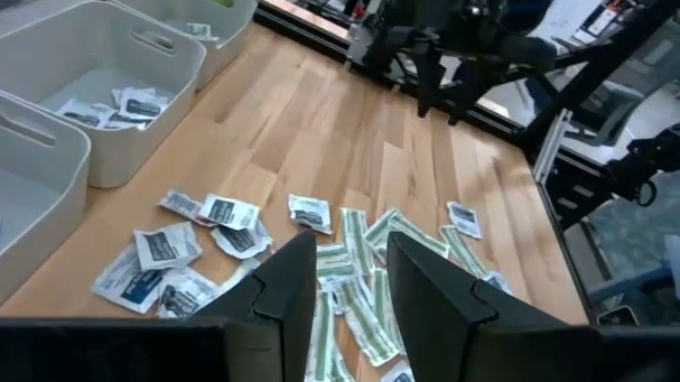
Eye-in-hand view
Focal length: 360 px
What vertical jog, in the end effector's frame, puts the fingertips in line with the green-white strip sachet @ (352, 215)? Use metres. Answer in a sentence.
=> For the arm to point straight at the green-white strip sachet @ (352, 215), its up/down shift in the gripper's frame is 0.123 m down.
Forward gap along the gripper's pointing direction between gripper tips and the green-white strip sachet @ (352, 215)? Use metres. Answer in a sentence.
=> Only counting the approach direction, the green-white strip sachet @ (352, 215) is forward of the fingertip plane by 0.304 m.
